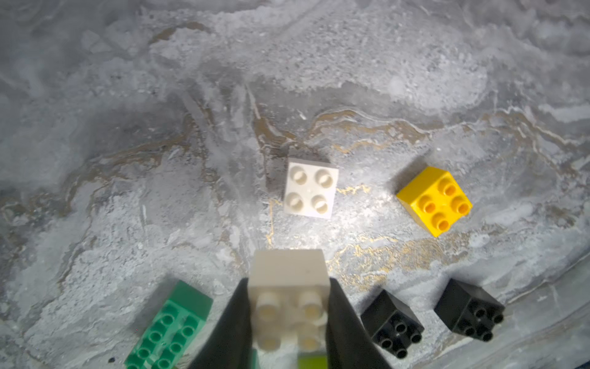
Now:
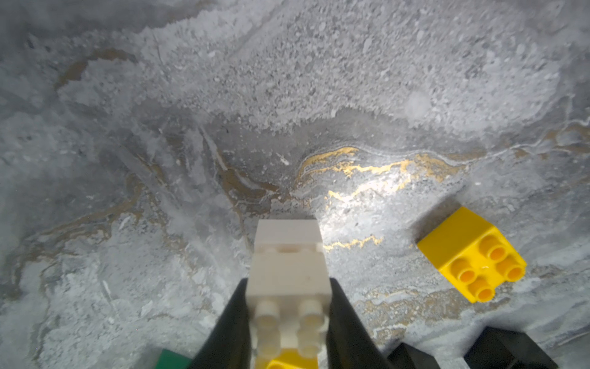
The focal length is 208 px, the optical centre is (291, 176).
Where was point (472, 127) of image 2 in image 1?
[433, 105]
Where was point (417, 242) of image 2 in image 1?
[396, 193]
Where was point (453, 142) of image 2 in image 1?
[420, 115]
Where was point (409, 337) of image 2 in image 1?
[389, 284]
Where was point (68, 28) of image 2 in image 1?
[170, 5]
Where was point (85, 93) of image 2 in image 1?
[169, 49]
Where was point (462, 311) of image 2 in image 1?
[431, 261]
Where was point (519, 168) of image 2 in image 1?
[466, 140]
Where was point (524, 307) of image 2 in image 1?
[479, 262]
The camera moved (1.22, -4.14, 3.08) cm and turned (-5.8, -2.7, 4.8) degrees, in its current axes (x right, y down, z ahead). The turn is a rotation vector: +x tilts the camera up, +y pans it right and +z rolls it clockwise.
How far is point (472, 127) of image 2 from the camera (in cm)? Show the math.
Same point in image 1: (433, 105)
Lens distortion: small
Without the rotation = (433, 105) rotated by (5.8, 2.7, -4.8) degrees = (447, 64)
Shift in y = 64 - 127 = -63 px
Pixels from centre = 64 - 176 = -112 px
Depth = (focal length * move down - pixels from centre * move ahead) / shift = (208 * (-4.14) - (-112) * 3.08) / (-63) = (-861.12 - (-344.96)) / (-63) = -516.16 / (-63) = 8.2 cm
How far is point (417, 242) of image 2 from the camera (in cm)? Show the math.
Same point in image 1: (396, 193)
Lens distortion: small
Without the rotation = (396, 193) rotated by (5.8, 2.7, -4.8) degrees = (409, 163)
Shift in y = 163 - 242 = -79 px
Pixels from centre = 163 - 176 = -13 px
Depth = (focal length * move down - pixels from centre * move ahead) / shift = (208 * (-4.14) - (-13) * 3.08) / (-79) = (-861.12 - (-40.04)) / (-79) = -821.08 / (-79) = 10.4 cm
